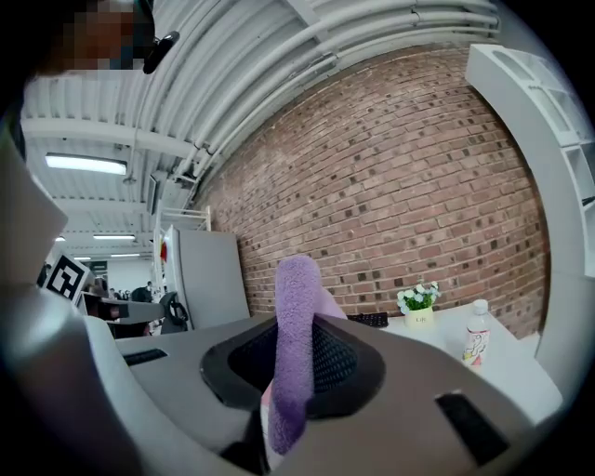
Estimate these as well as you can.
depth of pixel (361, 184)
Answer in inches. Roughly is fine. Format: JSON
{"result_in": 27}

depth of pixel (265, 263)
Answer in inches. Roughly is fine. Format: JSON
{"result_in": 43}

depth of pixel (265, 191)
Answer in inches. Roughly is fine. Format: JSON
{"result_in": 43}

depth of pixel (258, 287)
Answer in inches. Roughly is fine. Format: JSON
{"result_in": 45}

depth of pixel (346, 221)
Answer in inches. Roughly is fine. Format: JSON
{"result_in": 29}

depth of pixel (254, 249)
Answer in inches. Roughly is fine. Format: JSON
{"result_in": 46}

